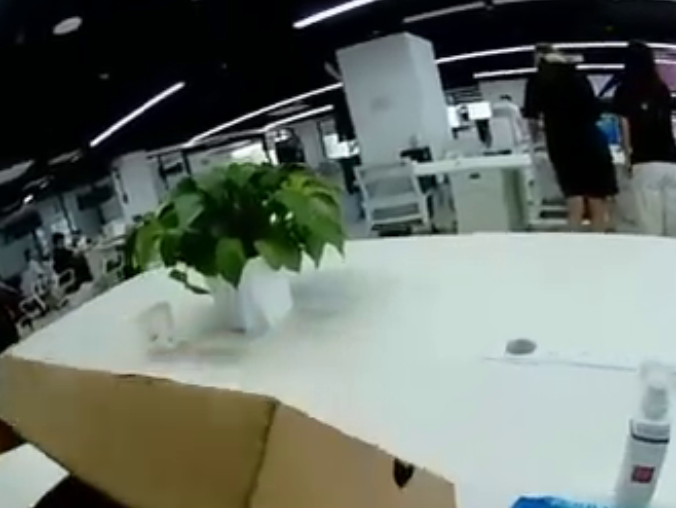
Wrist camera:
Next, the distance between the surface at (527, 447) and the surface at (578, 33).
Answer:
approx 6.7 meters
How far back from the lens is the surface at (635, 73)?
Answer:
Close to 2.0 meters.
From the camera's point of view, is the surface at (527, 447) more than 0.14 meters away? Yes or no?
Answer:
yes
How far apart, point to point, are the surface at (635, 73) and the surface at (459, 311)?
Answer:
Just about 2.4 meters.
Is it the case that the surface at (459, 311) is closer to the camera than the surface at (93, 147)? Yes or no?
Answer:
yes
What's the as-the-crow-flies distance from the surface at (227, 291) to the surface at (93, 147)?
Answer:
~6.5 meters
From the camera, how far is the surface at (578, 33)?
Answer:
The depth is 5.0 meters.
